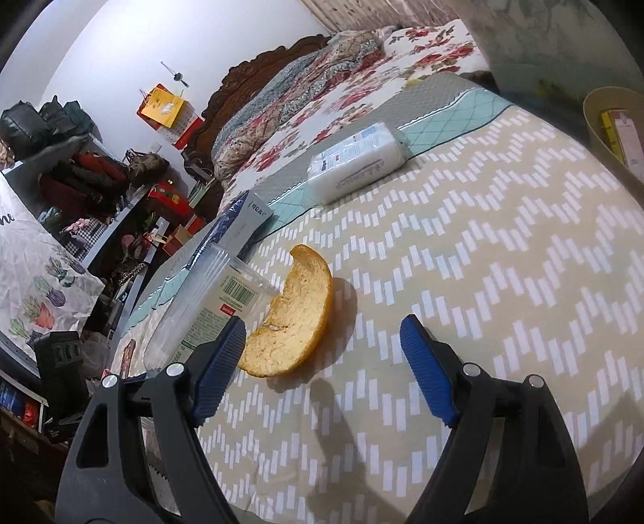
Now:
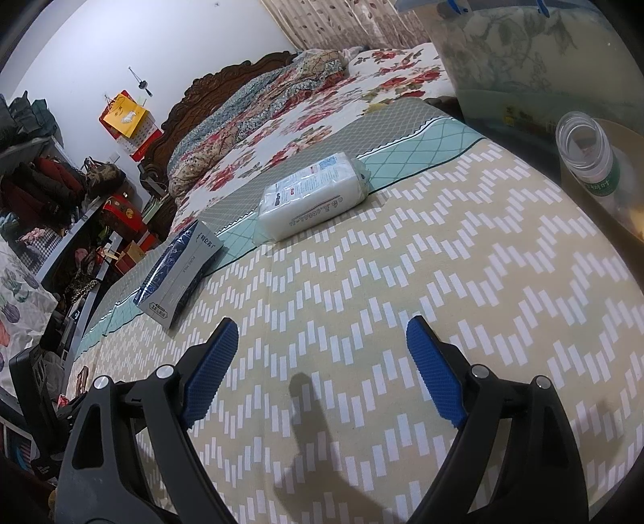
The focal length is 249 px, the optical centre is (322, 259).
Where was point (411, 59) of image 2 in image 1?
[445, 36]
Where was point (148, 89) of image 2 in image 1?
[184, 80]
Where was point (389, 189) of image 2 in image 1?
[427, 154]
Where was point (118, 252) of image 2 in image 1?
[166, 236]
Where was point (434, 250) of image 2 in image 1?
[468, 203]
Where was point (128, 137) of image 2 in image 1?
[168, 127]
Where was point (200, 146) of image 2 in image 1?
[243, 130]
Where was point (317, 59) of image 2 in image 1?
[351, 40]
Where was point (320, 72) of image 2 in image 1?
[356, 53]
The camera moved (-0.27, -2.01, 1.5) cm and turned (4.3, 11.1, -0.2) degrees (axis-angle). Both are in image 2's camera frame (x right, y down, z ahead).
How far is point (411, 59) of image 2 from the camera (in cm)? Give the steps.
Match in image 1: (445, 36)
Lens distortion: too large to triangulate
Depth ~ 75.1 cm
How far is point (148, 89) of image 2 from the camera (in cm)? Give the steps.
Match in image 1: (184, 80)
Lens distortion: too large to triangulate
Depth ~ 139.2 cm
